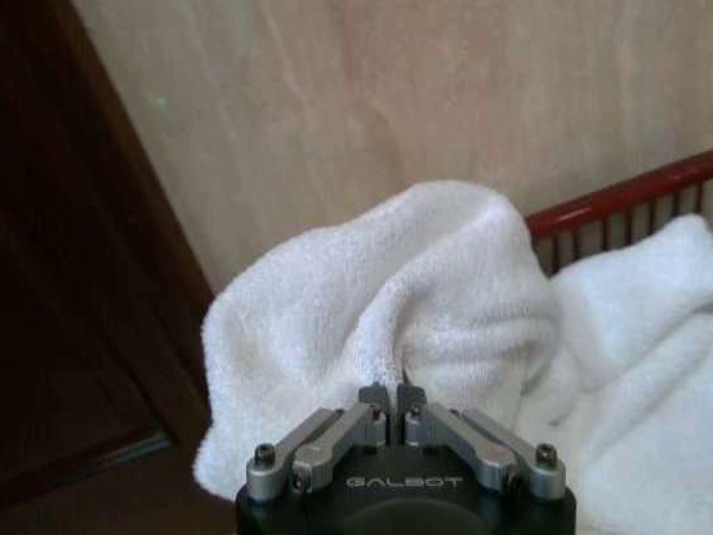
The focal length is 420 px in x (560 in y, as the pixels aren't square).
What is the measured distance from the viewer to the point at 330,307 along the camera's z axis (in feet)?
0.642

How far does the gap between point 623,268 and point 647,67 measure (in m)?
0.105

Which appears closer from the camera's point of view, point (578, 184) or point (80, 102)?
point (80, 102)

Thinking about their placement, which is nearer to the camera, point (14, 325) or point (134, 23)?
point (134, 23)

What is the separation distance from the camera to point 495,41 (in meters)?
0.249

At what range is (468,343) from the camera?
0.659 feet

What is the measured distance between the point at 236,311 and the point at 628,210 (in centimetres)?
26.6

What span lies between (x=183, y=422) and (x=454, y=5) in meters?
0.468

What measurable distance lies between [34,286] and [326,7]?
0.362 metres

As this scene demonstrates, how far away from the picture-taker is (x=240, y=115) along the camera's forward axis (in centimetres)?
26.2

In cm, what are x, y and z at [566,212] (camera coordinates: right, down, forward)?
(14.6, -2.9, 28.3)

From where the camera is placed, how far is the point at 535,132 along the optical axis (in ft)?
0.898

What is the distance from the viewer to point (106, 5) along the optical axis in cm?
23.2

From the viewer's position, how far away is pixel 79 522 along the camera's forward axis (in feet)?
1.973

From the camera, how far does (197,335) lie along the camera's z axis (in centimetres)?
31.3

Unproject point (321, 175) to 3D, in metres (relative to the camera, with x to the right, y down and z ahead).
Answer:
(-0.023, -0.046, 0.281)

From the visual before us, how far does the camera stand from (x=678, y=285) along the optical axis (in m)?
0.219

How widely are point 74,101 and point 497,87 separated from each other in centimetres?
25.0

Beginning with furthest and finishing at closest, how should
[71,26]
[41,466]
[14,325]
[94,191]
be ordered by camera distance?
[41,466]
[14,325]
[94,191]
[71,26]

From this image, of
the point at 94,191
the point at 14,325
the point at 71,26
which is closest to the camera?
the point at 71,26

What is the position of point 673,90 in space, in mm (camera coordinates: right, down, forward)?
(210, -88, 265)

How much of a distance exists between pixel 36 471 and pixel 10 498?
0.206 ft
